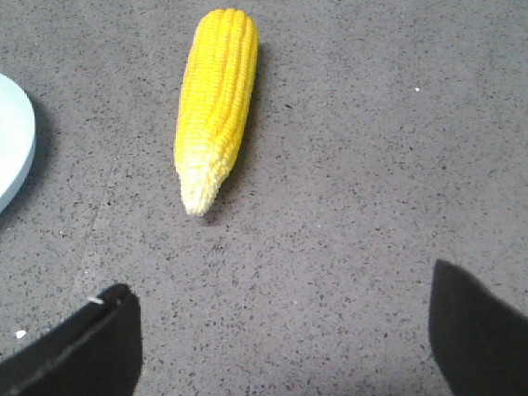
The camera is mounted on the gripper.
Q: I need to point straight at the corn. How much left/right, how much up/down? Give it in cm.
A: Left by 4.6 centimetres; up by 3.1 centimetres
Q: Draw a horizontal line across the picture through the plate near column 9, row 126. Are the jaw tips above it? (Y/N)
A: N
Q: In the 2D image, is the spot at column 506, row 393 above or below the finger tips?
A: Below
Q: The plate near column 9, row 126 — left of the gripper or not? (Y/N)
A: Y
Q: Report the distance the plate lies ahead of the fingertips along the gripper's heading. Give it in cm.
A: 23.8 centimetres
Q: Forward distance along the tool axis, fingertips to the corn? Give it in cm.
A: 22.7 centimetres
